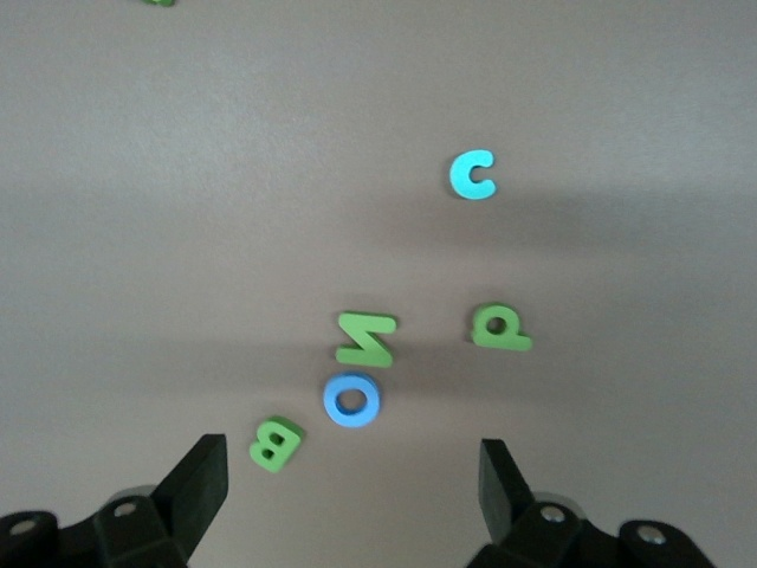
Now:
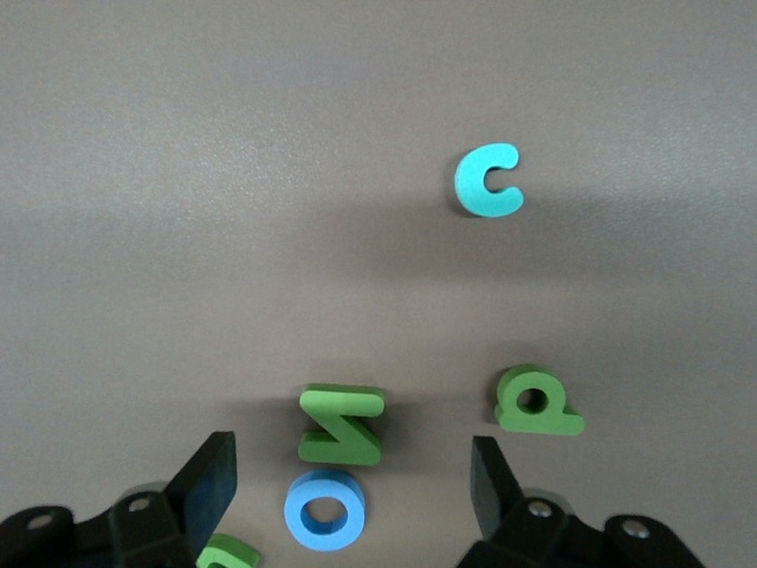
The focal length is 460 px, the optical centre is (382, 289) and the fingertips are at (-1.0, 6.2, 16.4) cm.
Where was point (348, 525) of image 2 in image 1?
[368, 409]
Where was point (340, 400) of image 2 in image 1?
[365, 321]
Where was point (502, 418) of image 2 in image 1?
[475, 337]
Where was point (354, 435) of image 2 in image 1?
[374, 345]
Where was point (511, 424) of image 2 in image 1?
[481, 341]
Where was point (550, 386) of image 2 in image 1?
[509, 316]
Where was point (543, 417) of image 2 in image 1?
[503, 337]
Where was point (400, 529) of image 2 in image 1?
[404, 413]
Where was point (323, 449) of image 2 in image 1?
[352, 354]
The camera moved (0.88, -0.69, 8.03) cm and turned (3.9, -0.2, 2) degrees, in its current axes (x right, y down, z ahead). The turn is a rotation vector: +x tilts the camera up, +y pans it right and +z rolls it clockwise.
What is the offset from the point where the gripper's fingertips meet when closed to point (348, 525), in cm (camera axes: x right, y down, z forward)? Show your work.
Match in image 1: (368, 409)
Lens distortion: small
Without the rotation = (368, 409) rotated by (-3.9, 0.2, -2) degrees = (374, 443)
Parallax in y = 443 - 525 = -82 px
Pixels from centre = 443 - 289 = 154 px
Depth = (focal length * move down - pixels from centre * move ahead) / parallax = (460 * (-0.69) - 154 * 8.03) / (-82) = (-317.4 - 1236.62) / (-82) = -1554.02 / (-82) = 19.0 cm
Right of the camera ~ -1.4 cm
Down from the camera ~ 9.9 cm
From the fingertips = (right, down, depth) - fingertips = (-1.4, 9.9, 19.0) - (-1.0, 6.2, 16.4) = (-0.4, 3.7, 2.6) cm
Would closing now pinch that exact spot? no
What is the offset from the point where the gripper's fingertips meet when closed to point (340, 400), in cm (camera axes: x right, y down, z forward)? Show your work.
Match in image 1: (365, 321)
Lens distortion: small
Without the rotation = (365, 321) rotated by (-3.9, 0.2, -2) degrees = (368, 353)
Parallax in y = 353 - 400 = -47 px
Pixels from centre = 353 - 289 = 64 px
Depth = (focal length * move down - pixels from centre * move ahead) / parallax = (460 * (-0.69) - 64 * 8.03) / (-47) = (-317.4 - 513.92) / (-47) = -831.32 / (-47) = 17.7 cm
Right of the camera = (x - centre x) * depth / focal length = (340 - 382) * 17.7 / 460 = -1.6 cm
Down from the camera = (y - centre y) * depth / focal length = (400 - 289) * 17.7 / 460 = 4.3 cm
From the fingertips = (right, down, depth) - fingertips = (-1.6, 4.3, 17.7) - (-1.0, 6.2, 16.4) = (-0.6, -1.9, 1.3) cm
Would closing now pinch that exact spot? no
